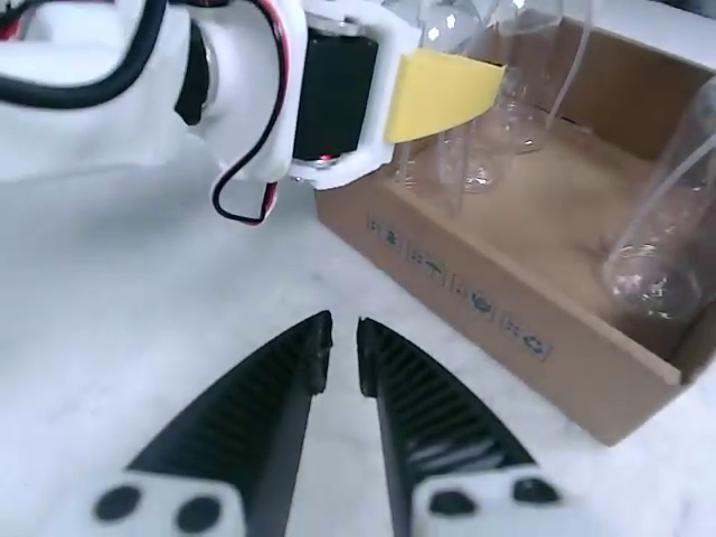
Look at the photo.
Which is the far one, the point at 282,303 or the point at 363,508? the point at 282,303
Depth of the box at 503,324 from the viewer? 18.0 centimeters
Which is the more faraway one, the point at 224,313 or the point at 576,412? the point at 224,313
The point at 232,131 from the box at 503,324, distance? 11.2 centimeters
